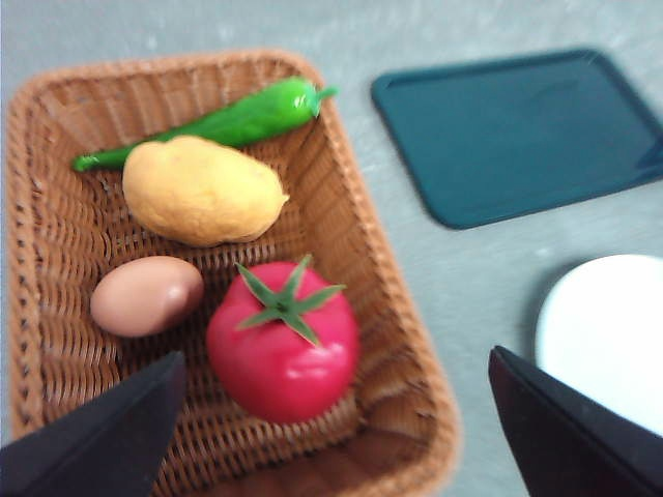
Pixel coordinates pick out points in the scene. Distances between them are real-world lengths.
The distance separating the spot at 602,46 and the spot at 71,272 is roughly 54.3 centimeters.
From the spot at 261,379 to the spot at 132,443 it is 12.5 centimeters.
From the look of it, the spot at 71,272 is 26.5 centimeters from the camera.
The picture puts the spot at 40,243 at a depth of 25.1 centimeters.
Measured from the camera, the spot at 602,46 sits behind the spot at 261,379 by 28.3 centimeters.
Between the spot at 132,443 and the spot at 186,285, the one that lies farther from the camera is the spot at 186,285.
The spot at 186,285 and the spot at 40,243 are 7.7 centimeters apart.
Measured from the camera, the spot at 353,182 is 29.5 centimeters away.
